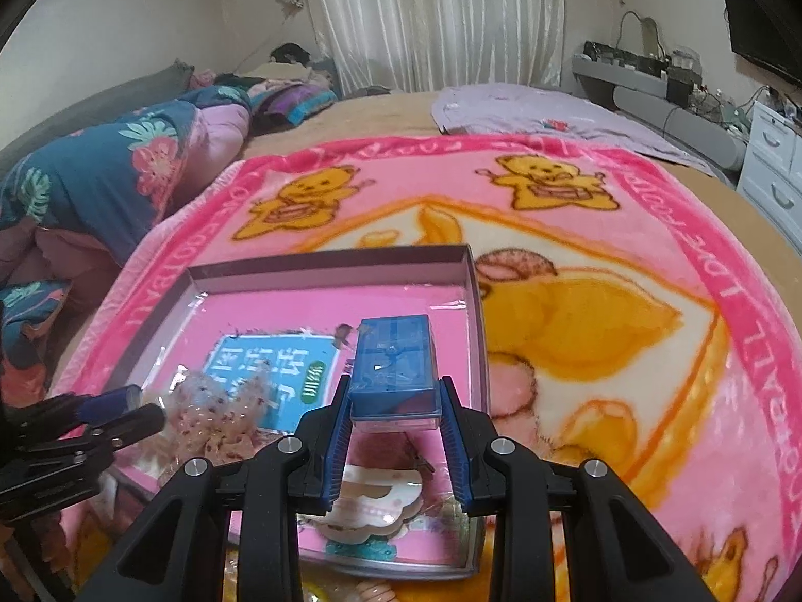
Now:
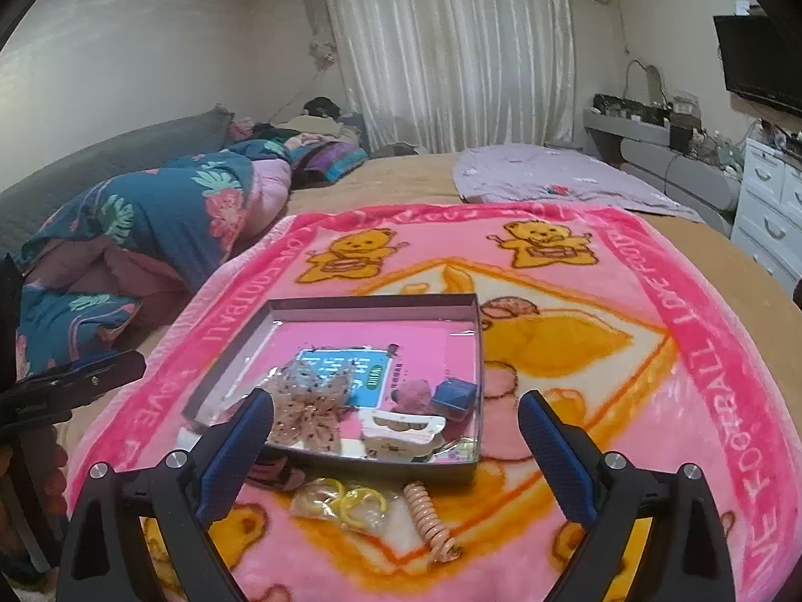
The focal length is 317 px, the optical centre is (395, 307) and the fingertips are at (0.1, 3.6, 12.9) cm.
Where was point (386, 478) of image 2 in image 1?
[330, 567]
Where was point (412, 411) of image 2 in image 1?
[368, 460]
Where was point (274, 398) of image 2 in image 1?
[172, 420]
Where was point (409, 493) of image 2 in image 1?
[365, 596]
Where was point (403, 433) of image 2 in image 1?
[354, 503]
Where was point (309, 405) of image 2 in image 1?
[214, 435]
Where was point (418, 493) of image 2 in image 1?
out of view
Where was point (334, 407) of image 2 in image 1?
[248, 430]
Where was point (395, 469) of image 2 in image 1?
[343, 568]
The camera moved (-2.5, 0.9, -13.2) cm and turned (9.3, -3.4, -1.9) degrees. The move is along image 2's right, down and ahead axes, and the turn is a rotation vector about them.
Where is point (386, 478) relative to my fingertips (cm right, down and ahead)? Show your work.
Same point in image 1: (330, 567)
Lens distortion: too large to triangulate
Depth ~ 23.1 cm
Right of the camera ~ -0.7 cm
Down from the camera ~ 14.0 cm
Offset = (right, down, depth) - fingertips = (-0.7, 14.0, 23.1) - (0.1, 3.6, 12.9) = (-0.8, 10.4, 10.2) cm
Between the fingers? no
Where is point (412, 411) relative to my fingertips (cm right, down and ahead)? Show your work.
Same point in image 1: (368, 460)
Lens distortion: small
With the camera's turn undone = (368, 460) rotated by (-9.3, 3.4, 1.9) degrees = (379, 528)
Disparity in y = 528 - 411 = 117 px
Pixels from centre = 528 - 307 = 221 px
Depth = (focal length * move down - pixels from centre * move ahead) / disparity = (317 * 0.9 - 221 * (-13.2)) / 117 = (285.3 - (-2917.2)) / 117 = 3202.5 / 117 = 27.4 cm
Right of the camera ~ 1.5 cm
Down from the camera ~ 9.3 cm
Offset = (right, down, depth) - fingertips = (1.5, 9.3, 27.4) - (0.1, 3.6, 12.9) = (1.4, 5.7, 14.5) cm
Between the fingers? no
